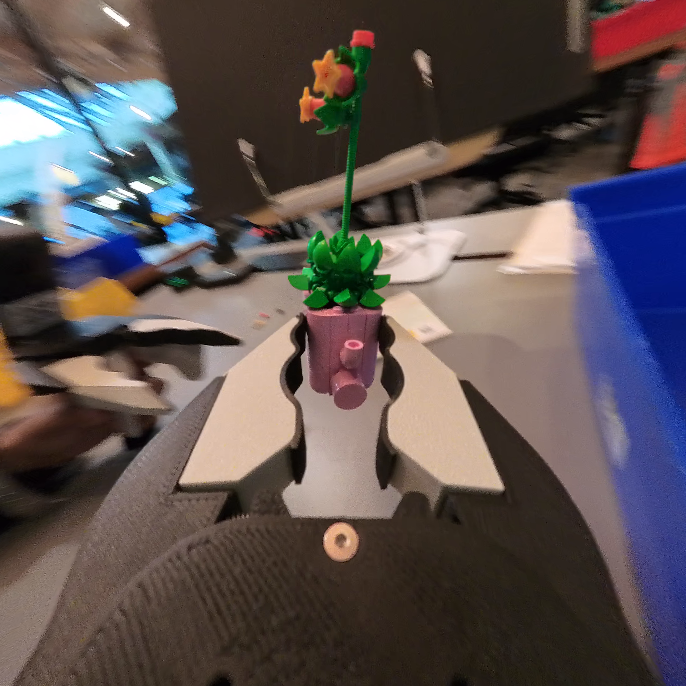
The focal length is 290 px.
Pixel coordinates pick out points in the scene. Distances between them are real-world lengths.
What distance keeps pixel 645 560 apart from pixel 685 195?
21.2 centimetres

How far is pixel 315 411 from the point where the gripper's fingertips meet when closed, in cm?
12.8

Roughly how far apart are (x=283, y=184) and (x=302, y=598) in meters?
0.402

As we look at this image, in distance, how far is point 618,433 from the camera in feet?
0.421

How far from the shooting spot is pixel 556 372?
0.680 feet

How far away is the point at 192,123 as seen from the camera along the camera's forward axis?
385mm

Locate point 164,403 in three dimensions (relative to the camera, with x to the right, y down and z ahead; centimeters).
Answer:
(-11.2, 3.8, 18.1)

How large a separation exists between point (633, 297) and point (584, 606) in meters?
0.262

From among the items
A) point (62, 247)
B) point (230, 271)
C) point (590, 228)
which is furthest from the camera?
point (62, 247)

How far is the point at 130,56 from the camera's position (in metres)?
4.585

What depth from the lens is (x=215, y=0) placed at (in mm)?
336

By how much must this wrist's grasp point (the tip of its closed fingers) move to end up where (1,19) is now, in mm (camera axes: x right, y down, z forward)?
(-4529, -4278, 3670)

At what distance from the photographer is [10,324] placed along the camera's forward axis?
21.9cm

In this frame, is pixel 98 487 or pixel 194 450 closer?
pixel 194 450

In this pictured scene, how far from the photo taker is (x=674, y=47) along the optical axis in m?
0.969

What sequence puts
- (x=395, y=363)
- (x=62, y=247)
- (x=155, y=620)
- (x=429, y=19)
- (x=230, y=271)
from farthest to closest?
1. (x=62, y=247)
2. (x=230, y=271)
3. (x=429, y=19)
4. (x=395, y=363)
5. (x=155, y=620)

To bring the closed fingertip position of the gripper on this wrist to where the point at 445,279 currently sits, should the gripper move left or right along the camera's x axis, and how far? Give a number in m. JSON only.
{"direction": "right", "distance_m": 0.129}

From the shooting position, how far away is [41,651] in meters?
0.042

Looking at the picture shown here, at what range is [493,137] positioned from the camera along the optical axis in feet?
0.958

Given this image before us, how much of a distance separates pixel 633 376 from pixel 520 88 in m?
0.308

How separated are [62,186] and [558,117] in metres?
5.491

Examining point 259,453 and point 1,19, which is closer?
point 259,453

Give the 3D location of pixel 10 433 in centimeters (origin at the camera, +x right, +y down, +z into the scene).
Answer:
(-27.3, 7.4, 23.6)

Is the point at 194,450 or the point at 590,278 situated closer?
the point at 194,450

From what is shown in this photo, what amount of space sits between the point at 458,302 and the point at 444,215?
265.5 centimetres

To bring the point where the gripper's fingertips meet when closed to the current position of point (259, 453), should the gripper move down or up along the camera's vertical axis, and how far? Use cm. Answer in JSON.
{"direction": "down", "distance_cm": 4.1}

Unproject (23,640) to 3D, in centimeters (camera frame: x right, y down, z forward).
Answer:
(-19.9, 18.5, 17.9)
